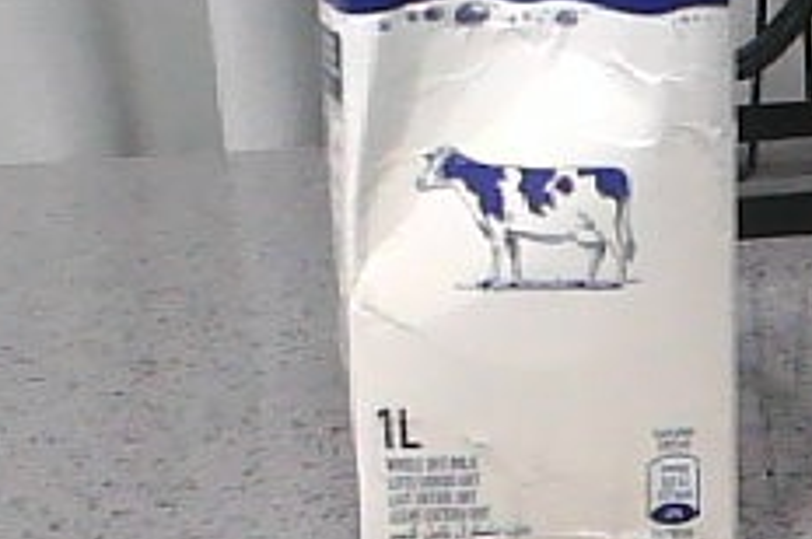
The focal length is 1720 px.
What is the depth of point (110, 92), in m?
0.716
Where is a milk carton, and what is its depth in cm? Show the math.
Pixel: (533, 131)
Endpoints: (326, 107), (728, 102)
Apparent span = √((728 - 326)² + (107 - 102)²) = 402 px
True span ≈ 7.2 cm
Distance = focal length · true span / apparent span = 1720 · 7.2 / 402 = 30.8 cm
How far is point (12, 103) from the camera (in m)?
0.702
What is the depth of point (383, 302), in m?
0.319
